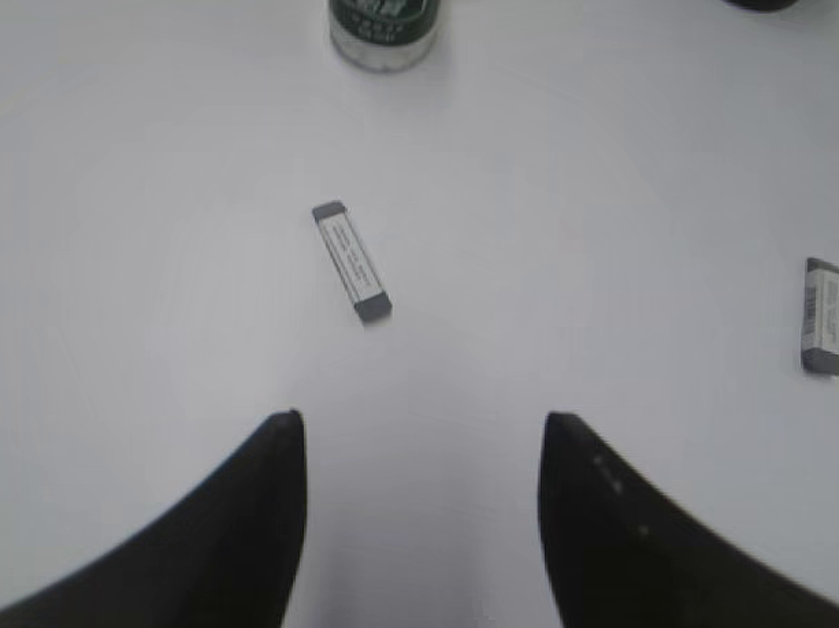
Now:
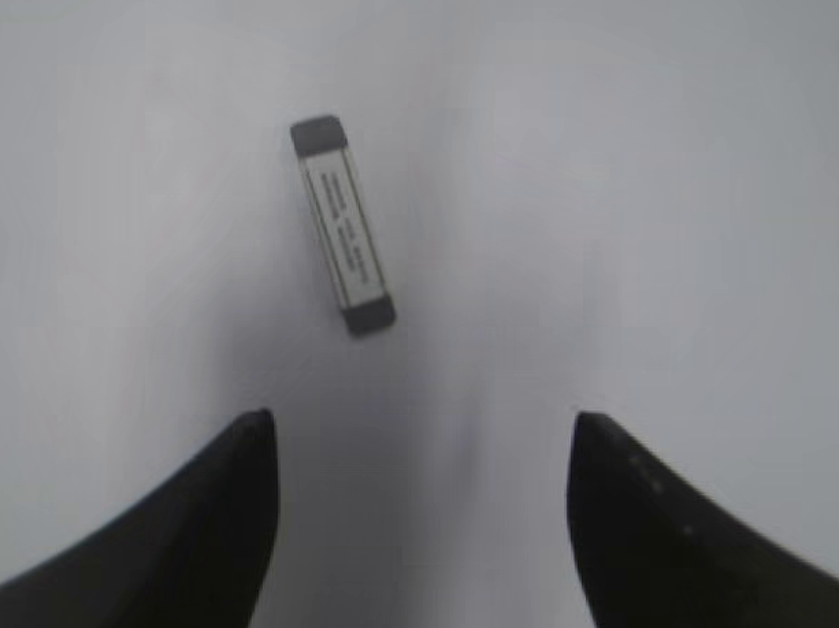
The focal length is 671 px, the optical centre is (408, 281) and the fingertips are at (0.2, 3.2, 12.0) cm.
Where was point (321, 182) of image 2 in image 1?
[333, 231]
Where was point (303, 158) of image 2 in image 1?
[319, 220]
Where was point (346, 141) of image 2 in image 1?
[347, 209]
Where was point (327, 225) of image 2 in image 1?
[340, 255]
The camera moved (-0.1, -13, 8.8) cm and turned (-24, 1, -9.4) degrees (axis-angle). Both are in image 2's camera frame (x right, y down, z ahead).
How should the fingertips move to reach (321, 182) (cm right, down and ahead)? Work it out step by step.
Same point in image 1: (333, 231)
Lens distortion: small
Corrected for the turn = (333, 231) rotated by (24, -1, 9.4) degrees = (346, -94)
Parallax in y = -94 - 182 = -276 px
Pixels from centre = -94 - 281 = -375 px
Depth = (focal length * move down - pixels from centre * move ahead) / parallax = (671 * (-13) - (-375) * 8.8) / (-276) = (-8723 - (-3300)) / (-276) = -5423 / (-276) = 19.6 cm
Right of the camera = (x - centre x) * depth / focal length = (321 - 408) * 19.6 / 671 = -2.5 cm
Down from the camera = (y - centre y) * depth / focal length = (182 - 281) * 19.6 / 671 = -2.9 cm
Offset = (right, down, depth) - fingertips = (-2.5, -2.9, 19.6) - (0.2, 3.2, 12.0) = (-2.7, -6.1, 7.6) cm
Between the fingers? no
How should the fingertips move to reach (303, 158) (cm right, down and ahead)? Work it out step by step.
Same point in image 1: (319, 220)
Lens distortion: small
Corrected for the turn = (319, 220) rotated by (24, -1, 9.4) degrees = (332, -111)
Parallax in y = -111 - 158 = -269 px
Pixels from centre = -111 - 281 = -392 px
Depth = (focal length * move down - pixels from centre * move ahead) / parallax = (671 * (-13) - (-392) * 8.8) / (-269) = (-8723 - (-3449.6)) / (-269) = -5273.4 / (-269) = 19.6 cm
Right of the camera = (x - centre x) * depth / focal length = (303 - 408) * 19.6 / 671 = -3.1 cm
Down from the camera = (y - centre y) * depth / focal length = (158 - 281) * 19.6 / 671 = -3.6 cm
Offset = (right, down, depth) - fingertips = (-3.1, -3.6, 19.6) - (0.2, 3.2, 12.0) = (-3.3, -6.8, 7.6) cm
Between the fingers? no
